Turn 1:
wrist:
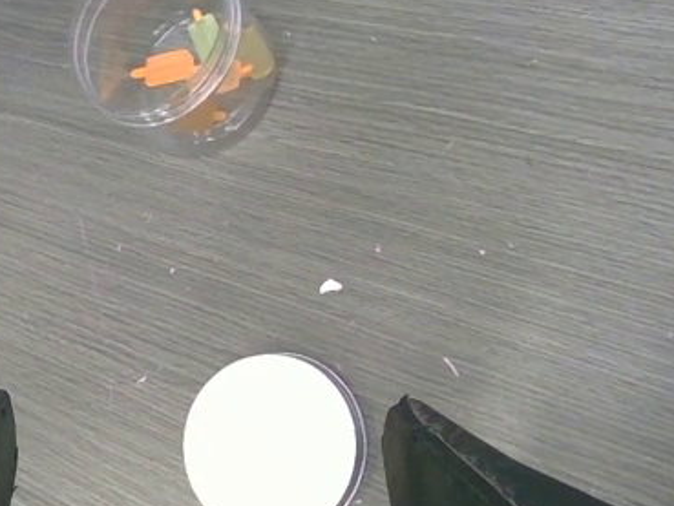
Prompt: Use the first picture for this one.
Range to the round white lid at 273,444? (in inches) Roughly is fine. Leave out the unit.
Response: 14

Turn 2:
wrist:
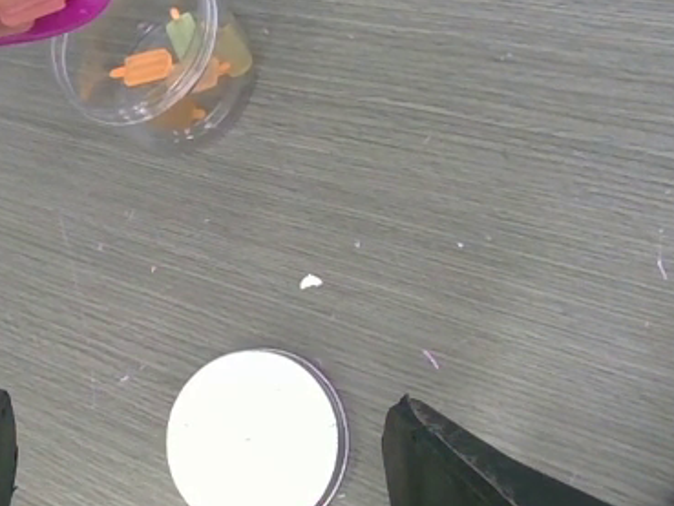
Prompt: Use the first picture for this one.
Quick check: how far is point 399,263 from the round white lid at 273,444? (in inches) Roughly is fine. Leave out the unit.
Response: 4

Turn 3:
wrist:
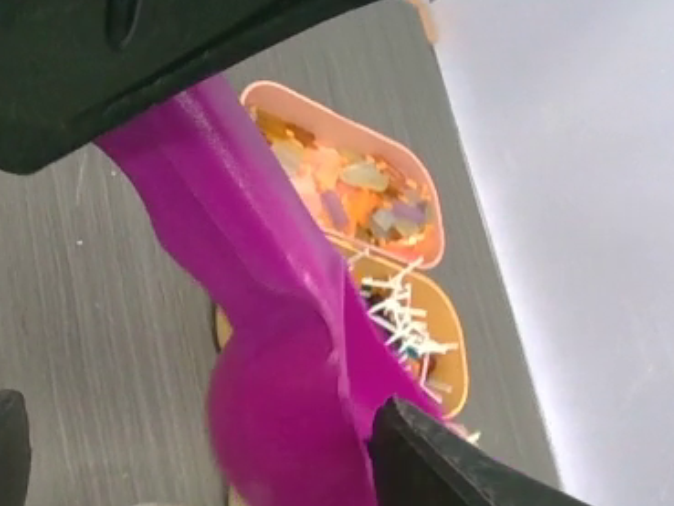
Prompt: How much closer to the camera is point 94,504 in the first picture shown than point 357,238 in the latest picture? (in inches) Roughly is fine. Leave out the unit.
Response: 6

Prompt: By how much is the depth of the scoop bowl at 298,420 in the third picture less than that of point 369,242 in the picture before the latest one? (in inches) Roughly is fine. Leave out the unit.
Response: 8

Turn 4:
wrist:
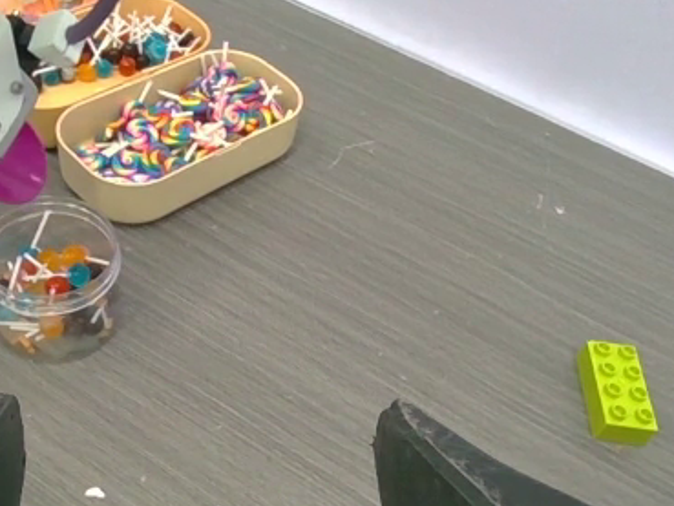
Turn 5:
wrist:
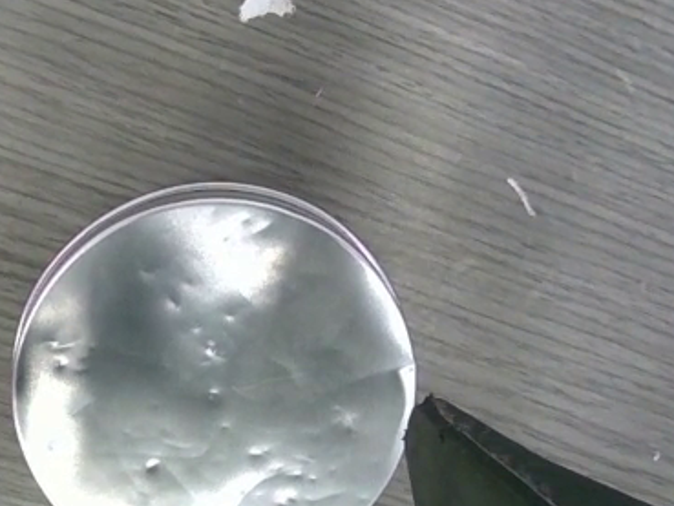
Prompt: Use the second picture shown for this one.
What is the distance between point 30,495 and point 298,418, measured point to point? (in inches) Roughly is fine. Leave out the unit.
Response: 6

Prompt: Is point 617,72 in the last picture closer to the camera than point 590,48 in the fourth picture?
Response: Yes.

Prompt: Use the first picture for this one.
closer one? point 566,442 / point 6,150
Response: point 566,442

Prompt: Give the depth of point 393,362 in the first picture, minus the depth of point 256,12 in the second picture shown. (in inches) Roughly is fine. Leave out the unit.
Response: -2

